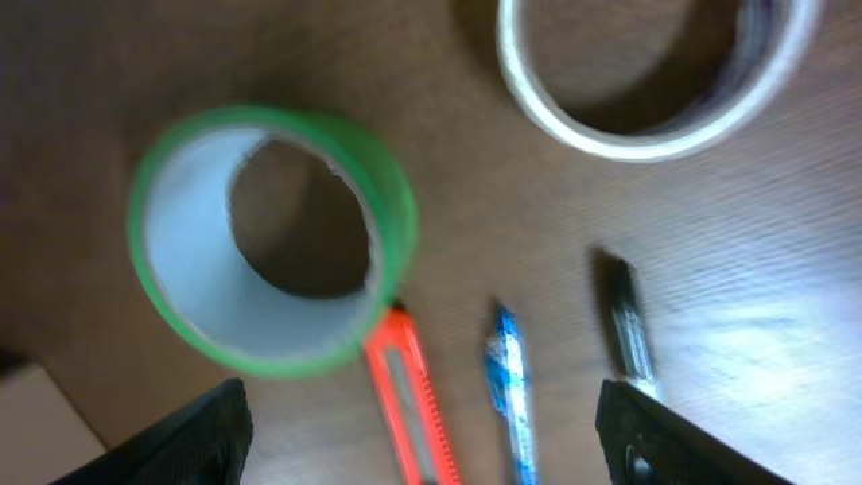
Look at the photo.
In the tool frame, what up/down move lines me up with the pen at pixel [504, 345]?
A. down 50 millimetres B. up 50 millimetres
A

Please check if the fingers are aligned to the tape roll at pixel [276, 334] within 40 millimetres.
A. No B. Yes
A

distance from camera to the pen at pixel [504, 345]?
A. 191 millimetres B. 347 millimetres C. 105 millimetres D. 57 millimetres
A

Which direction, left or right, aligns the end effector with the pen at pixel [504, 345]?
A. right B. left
A

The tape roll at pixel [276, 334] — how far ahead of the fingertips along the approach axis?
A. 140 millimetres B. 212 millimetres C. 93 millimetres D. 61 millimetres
D

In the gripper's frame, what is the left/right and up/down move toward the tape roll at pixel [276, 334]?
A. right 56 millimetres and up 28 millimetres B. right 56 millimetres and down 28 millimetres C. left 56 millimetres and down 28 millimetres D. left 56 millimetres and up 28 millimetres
C

